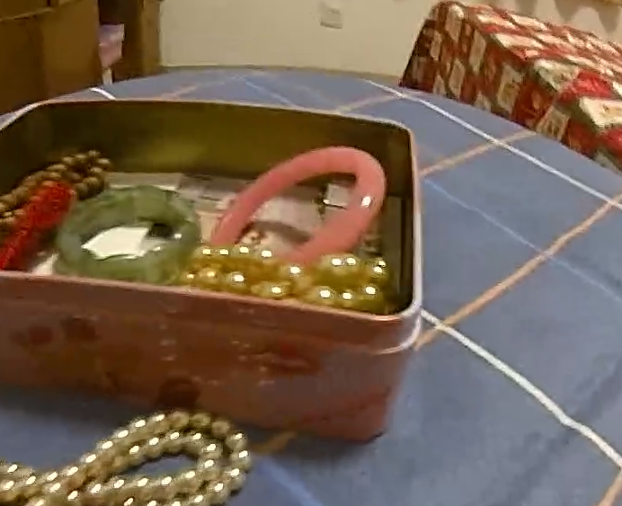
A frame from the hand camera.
What distance separates the spot at (118, 499) from the camera? (Unit: centimetres) Digits only.
=> 13.2
Where in the image do you see the round table, and how far from the camera (in centimetres)?
=> (596, 382), 19.3 centimeters
Distance from camera to the spot at (375, 404): does it exceed 6 centimeters? Answer yes or no.
=> Yes.
Point to the pink tin box.
=> (146, 346)
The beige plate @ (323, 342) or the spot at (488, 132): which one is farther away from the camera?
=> Not in view.
